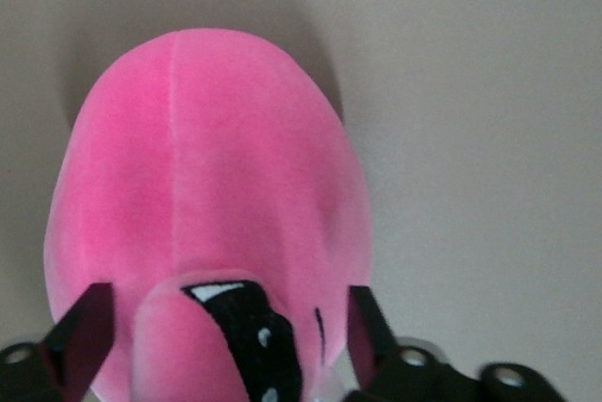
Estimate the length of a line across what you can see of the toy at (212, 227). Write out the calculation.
Physical span: about 12.6 cm
Edge pixels: (48, 227), (369, 227)
Apparent span = 369 - 48 = 321 px
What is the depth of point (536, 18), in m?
0.225
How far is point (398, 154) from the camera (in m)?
0.262
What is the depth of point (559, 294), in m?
0.295
